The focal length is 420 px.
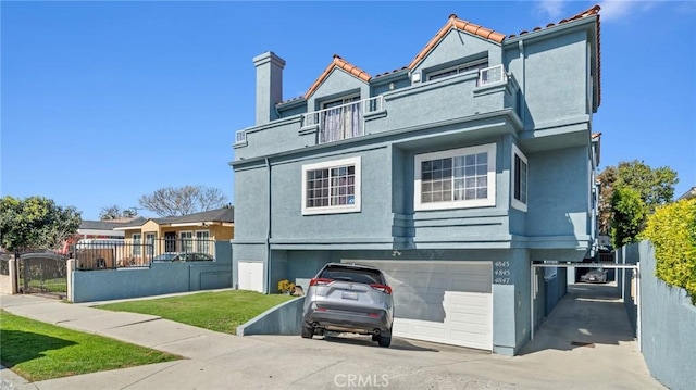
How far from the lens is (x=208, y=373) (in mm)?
6699

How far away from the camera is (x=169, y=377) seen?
645 centimetres

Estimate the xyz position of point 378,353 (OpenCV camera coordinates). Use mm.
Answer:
(606, 3104, 8242)

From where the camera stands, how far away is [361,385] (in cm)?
612

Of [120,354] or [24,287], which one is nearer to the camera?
[120,354]

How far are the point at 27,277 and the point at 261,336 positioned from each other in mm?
12247

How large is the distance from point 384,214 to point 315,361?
5.76 m

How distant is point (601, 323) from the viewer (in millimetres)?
16562

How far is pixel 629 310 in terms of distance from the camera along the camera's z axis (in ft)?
57.1

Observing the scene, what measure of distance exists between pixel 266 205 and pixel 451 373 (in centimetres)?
992

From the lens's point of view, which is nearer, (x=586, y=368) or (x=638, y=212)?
(x=586, y=368)

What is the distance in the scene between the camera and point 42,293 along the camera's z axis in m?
15.6

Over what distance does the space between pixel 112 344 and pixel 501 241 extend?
9136 mm

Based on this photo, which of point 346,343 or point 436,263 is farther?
point 436,263

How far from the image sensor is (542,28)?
1179 cm

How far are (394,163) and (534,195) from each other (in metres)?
4.34

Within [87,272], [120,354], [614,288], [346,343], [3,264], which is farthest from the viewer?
[614,288]

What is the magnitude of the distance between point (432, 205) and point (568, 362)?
208 inches

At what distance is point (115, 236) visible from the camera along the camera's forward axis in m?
42.1

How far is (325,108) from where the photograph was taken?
52.5ft

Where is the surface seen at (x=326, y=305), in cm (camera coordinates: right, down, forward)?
(-44, 229, 871)

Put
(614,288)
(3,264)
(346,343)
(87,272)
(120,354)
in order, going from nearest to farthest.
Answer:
(120,354), (346,343), (87,272), (3,264), (614,288)

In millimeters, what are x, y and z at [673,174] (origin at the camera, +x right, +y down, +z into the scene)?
(28029, -1778, 36281)
